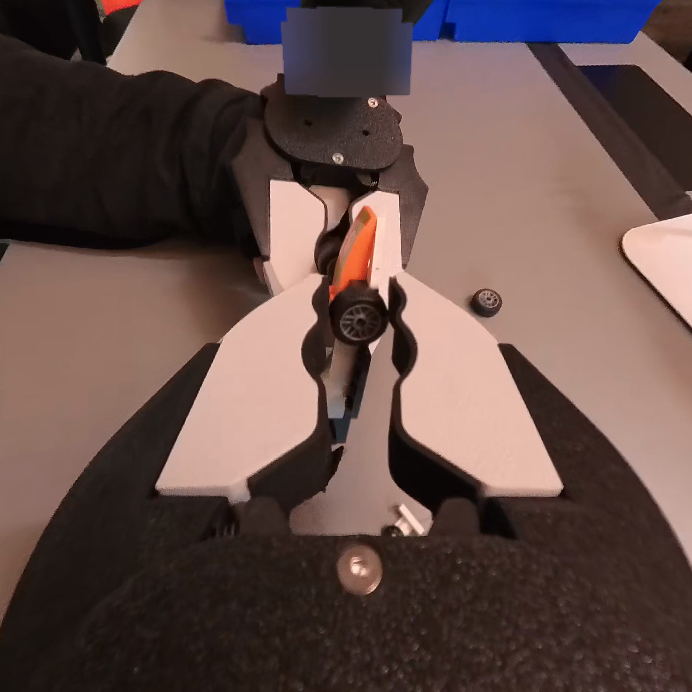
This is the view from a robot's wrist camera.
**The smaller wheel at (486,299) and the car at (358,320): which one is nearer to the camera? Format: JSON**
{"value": "car"}

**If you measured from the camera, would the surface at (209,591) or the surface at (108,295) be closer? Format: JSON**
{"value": "surface at (209,591)"}

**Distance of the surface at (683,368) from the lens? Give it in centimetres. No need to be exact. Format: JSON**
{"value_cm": 26}

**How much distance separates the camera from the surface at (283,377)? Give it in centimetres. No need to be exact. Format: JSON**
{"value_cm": 9}

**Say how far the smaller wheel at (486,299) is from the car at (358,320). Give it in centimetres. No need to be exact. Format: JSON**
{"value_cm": 17}

